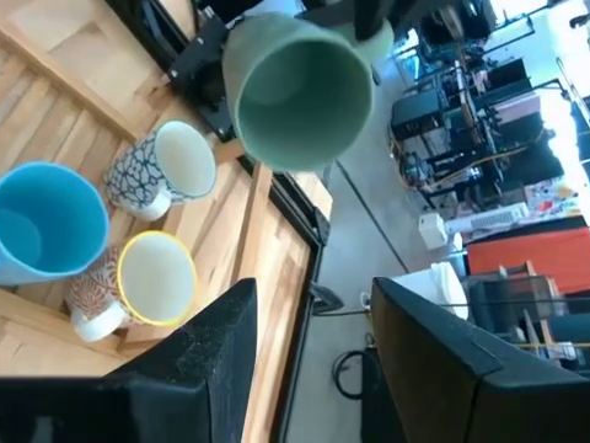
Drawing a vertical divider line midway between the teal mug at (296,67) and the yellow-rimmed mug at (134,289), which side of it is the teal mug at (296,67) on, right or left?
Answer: Right.
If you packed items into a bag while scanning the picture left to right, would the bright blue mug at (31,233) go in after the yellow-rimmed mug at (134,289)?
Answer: No.
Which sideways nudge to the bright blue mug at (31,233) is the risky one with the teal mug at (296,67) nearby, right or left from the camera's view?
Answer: Right.
